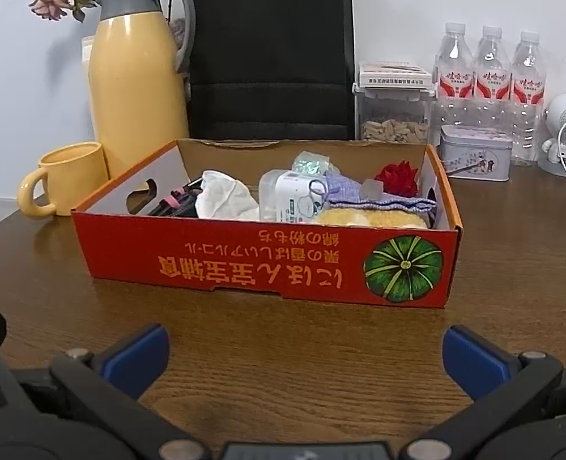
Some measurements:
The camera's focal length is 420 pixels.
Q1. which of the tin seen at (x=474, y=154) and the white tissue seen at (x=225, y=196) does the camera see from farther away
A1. The tin.

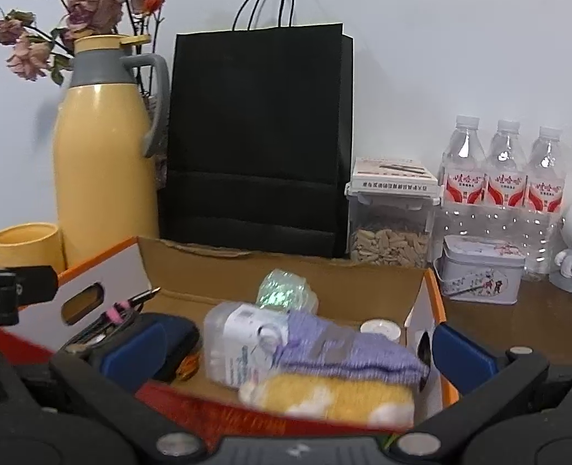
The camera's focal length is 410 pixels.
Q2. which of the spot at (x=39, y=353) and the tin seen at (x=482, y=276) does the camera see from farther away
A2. The tin seen at (x=482, y=276).

